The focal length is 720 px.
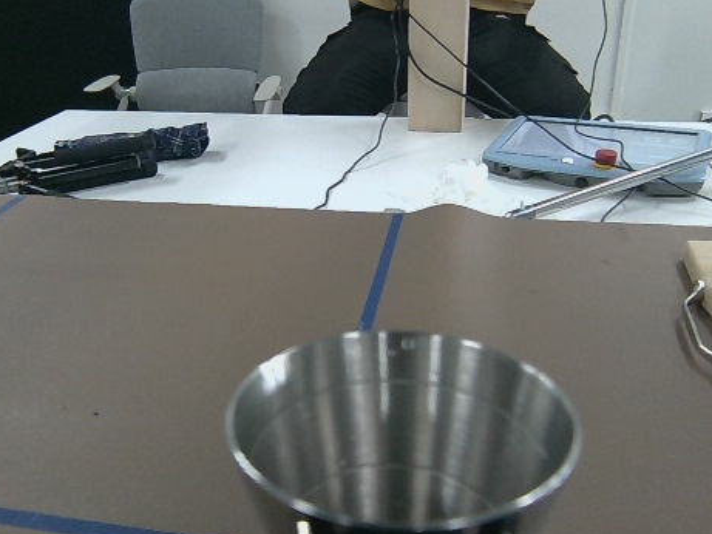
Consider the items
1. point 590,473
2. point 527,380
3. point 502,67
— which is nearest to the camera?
point 527,380

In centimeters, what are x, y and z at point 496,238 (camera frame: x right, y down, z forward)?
(12.3, -2.5, 63.3)

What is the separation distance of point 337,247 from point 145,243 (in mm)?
174

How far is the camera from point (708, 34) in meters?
2.31

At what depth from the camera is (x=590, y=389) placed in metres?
0.44

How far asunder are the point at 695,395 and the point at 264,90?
1.87 metres

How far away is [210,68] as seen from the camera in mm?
2303

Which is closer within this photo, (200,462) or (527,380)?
(527,380)

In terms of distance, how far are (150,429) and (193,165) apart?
0.77 m

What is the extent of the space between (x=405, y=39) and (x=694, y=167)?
57.1 cm

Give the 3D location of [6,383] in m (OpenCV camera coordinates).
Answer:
(-0.226, 0.076, 0.461)

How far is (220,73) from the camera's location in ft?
7.47

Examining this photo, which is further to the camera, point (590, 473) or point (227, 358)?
point (227, 358)

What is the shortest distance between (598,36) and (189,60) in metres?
1.34

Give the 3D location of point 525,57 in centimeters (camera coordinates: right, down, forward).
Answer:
(34.0, -41.9, 143.5)

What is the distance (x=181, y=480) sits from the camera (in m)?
0.38

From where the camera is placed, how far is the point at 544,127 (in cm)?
116.0

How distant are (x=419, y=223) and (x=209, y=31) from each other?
183.5 centimetres

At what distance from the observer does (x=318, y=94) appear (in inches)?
55.69

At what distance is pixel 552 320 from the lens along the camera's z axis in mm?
514

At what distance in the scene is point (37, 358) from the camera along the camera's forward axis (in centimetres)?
48.5

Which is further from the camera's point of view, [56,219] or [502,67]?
[502,67]

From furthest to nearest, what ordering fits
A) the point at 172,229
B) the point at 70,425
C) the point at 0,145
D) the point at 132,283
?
the point at 0,145
the point at 172,229
the point at 132,283
the point at 70,425
